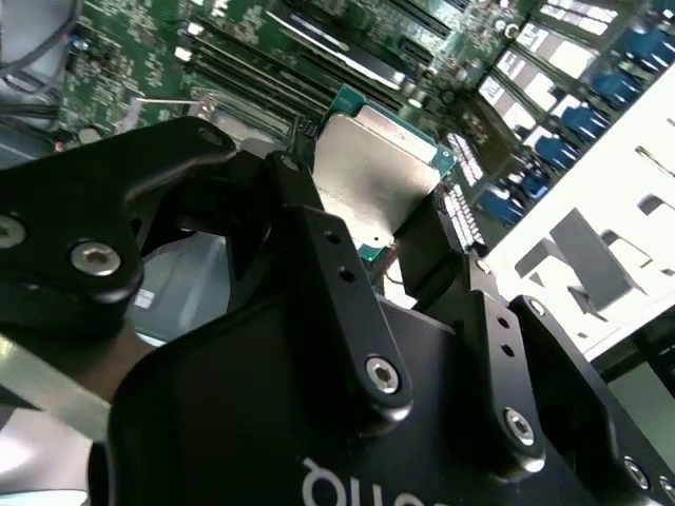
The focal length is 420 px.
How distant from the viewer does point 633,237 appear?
0.41 m

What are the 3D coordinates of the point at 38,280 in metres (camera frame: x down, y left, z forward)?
(0.004, 0.040, 0.056)

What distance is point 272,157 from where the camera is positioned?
0.11m

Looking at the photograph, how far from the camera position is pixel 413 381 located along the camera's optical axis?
0.262 feet

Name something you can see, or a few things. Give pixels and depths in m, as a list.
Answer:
- cpu (377, 174): 0.145 m

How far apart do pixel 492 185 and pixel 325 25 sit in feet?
0.44

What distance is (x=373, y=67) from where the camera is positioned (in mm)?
251

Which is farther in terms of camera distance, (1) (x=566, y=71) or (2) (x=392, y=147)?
(1) (x=566, y=71)

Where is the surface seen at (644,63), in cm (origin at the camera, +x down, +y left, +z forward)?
(-8.8, -14.5, 19.4)

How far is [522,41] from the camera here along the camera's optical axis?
0.940 feet

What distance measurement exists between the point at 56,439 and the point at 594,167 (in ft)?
1.70

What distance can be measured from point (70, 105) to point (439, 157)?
33.0 centimetres

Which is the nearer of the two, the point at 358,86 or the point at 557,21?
the point at 557,21

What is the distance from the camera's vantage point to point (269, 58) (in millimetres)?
312

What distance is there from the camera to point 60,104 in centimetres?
33.8

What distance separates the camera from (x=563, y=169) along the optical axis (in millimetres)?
225

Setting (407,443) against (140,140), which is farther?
(140,140)

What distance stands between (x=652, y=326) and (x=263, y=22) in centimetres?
191.2
